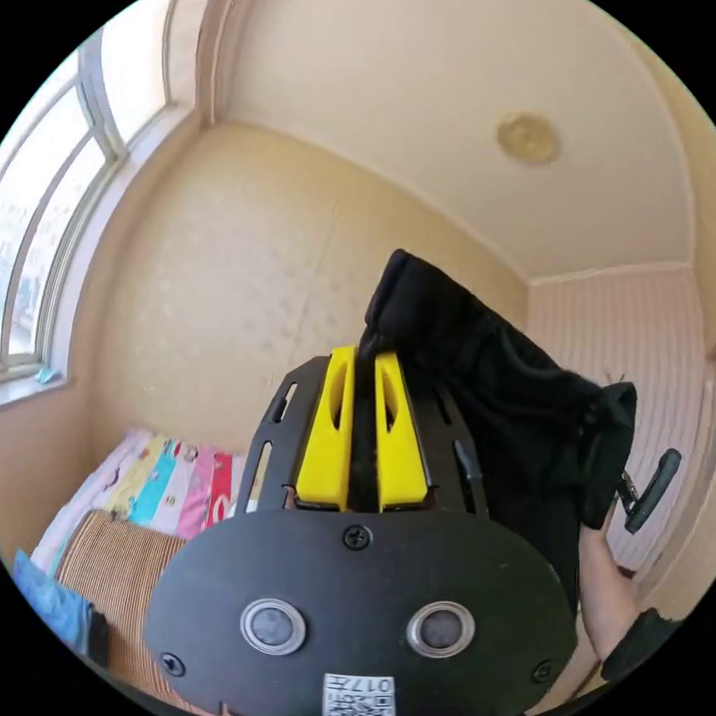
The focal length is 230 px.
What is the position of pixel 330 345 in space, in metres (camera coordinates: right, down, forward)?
(-0.192, -0.088, 1.611)

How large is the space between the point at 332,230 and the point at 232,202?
78.9 cm

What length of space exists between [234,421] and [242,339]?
0.55 metres

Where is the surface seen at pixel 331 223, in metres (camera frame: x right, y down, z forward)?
(-0.212, -1.039, 1.651)

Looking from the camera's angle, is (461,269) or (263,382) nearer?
(263,382)

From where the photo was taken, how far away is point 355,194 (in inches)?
67.84

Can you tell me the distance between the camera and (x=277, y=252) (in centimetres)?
149.8

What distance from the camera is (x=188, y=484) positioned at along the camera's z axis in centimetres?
91.9

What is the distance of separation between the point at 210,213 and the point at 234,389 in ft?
4.07

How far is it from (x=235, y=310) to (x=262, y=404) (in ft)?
2.11

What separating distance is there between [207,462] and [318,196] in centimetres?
203.6

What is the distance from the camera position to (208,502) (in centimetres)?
86.4

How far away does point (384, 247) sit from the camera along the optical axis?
183.5 centimetres

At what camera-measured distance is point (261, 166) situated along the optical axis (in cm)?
138.8

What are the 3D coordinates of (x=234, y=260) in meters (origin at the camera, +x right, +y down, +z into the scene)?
(-0.834, -0.648, 1.380)

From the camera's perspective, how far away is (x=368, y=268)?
1.78 metres

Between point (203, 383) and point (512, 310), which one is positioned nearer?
point (203, 383)

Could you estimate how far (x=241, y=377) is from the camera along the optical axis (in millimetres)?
1441

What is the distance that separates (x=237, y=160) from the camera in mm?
1302

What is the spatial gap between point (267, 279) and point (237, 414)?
36.25 inches
